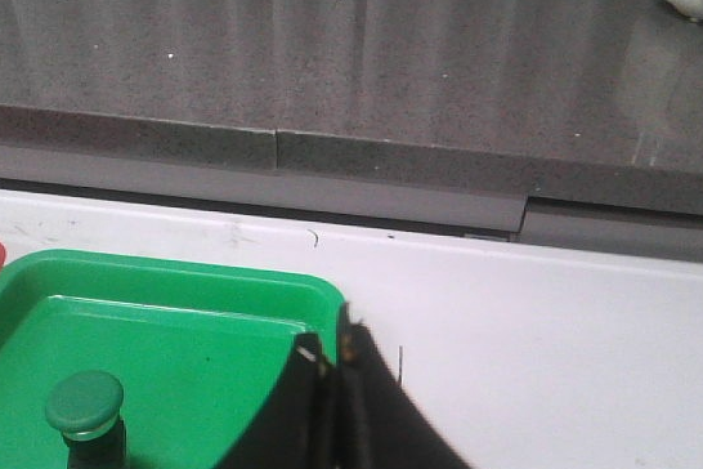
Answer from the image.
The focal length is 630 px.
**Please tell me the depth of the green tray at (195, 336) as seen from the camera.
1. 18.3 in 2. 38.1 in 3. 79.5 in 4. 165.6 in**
1. 18.3 in

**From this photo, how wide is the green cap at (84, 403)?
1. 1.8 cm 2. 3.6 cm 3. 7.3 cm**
2. 3.6 cm

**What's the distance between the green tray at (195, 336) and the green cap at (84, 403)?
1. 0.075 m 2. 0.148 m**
2. 0.148 m

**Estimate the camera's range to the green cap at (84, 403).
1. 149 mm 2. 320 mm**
2. 320 mm

